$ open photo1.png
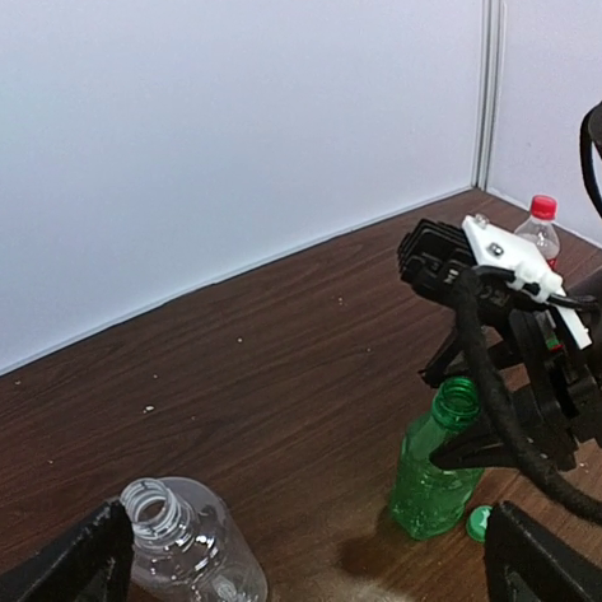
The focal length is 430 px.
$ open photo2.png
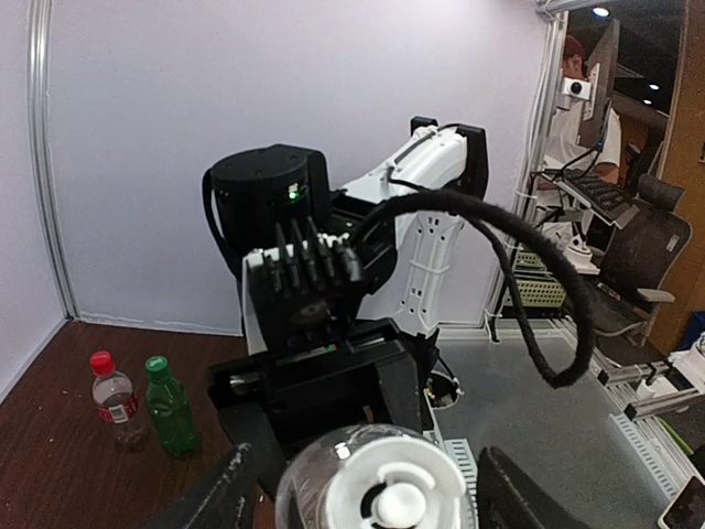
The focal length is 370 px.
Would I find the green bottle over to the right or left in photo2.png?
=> Left
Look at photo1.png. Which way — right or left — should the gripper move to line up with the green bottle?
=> Right
